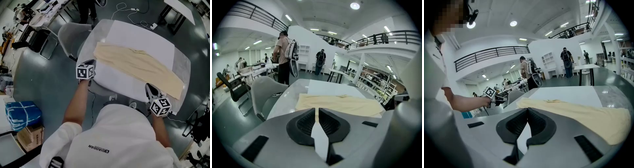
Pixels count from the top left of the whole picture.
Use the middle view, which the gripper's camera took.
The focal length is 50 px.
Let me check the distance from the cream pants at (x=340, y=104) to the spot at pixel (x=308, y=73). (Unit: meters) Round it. It comes to 3.3 meters.
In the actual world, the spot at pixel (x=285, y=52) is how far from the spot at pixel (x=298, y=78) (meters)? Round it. ~1.7 meters
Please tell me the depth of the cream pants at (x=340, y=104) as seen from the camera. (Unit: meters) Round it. It's about 0.3 meters away.
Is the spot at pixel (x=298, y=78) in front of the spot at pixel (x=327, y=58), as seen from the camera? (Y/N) Y
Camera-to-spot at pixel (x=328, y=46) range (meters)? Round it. The depth is 3.2 meters.
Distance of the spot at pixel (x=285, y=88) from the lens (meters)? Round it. About 0.6 meters.
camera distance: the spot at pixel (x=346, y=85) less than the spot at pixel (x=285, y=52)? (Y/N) Y
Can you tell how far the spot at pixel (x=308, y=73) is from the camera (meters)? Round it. 3.4 meters, roughly.
